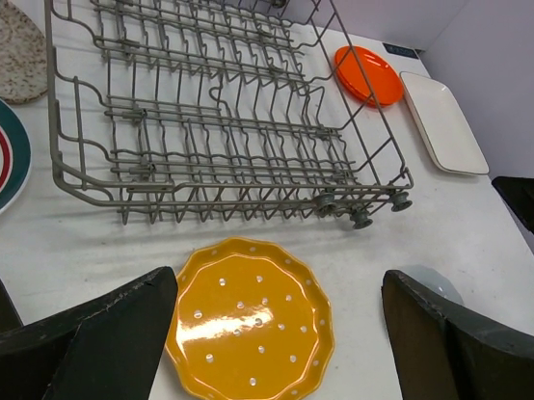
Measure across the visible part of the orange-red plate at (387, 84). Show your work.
Physical size ≈ 15.1 cm
Edges: (337, 50), (396, 101)
Apparent size = √((396 − 337)² + (101 − 50)²) = 78 px
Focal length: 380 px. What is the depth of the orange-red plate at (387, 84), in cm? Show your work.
Distance = focal length × physical size ÷ apparent size = 380 × 15.1 ÷ 78 = 73.6 cm
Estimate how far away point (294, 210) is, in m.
0.493
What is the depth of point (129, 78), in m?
0.499
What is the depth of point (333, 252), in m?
0.527
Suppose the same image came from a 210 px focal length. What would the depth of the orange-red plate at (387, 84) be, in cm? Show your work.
Distance = focal length × physical size ÷ apparent size = 210 × 15.1 ÷ 78 = 40.7 cm
